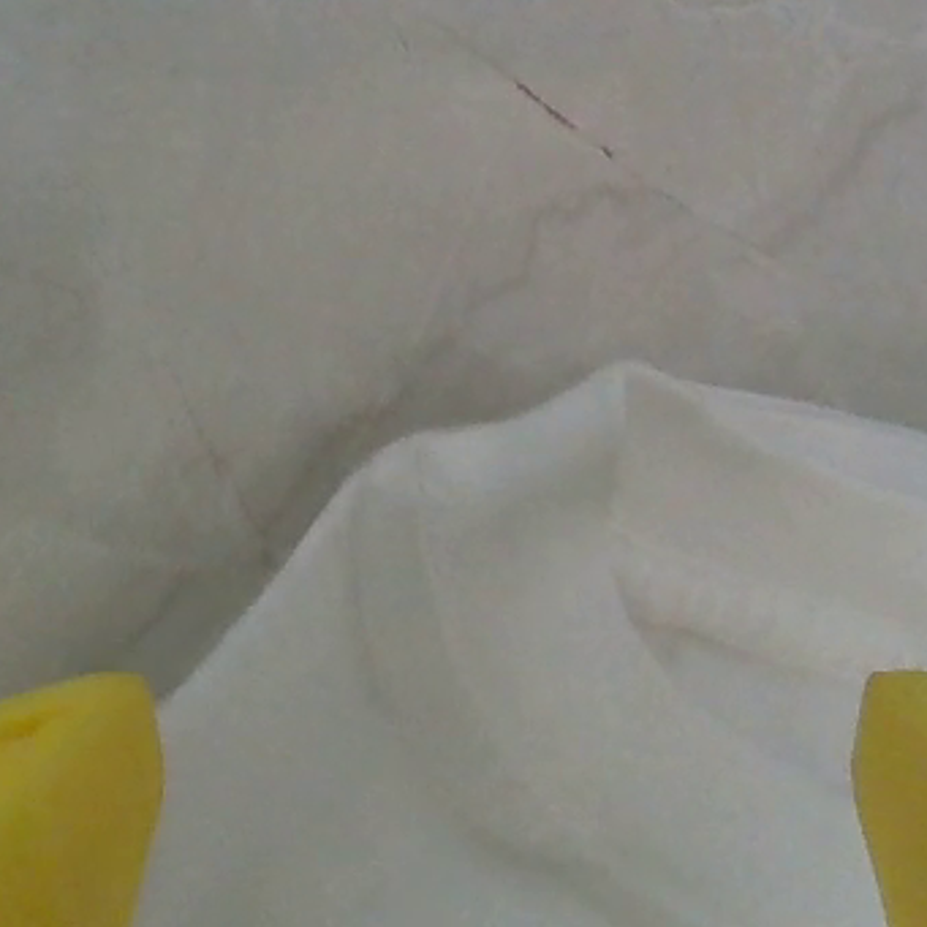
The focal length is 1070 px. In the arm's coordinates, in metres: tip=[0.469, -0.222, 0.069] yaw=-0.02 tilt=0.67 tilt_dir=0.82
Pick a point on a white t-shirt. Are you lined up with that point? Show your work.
White t-shirt: at (732, 816)
Spot straight below the gripper: (344, 626)
Offset right in the picture ≈ 0.051 m
Offset up in the picture ≈ -0.030 m
Picture right, in the arm's axes = (cos(yaw), sin(yaw)) = (cos(-0.02), sin(-0.02)) = (1.000, -0.020)
Picture up, in the arm's axes = (-sin(yaw), cos(yaw)) = (0.020, 1.000)
Move = offset right × picture right + offset up × picture up = 0.051 × (1.000, -0.020) + (-0.030) × (0.020, 1.000) = (0.050, -0.031) m
New position = tip + move = (0.469, -0.222) + (0.050, -0.031) = (0.519, -0.253) m
Length of the move = √(0.050² + (-0.031)²) = 0.059 m
Lined up (within 0.02 m)? 0.059 ≥ 0.02, so no
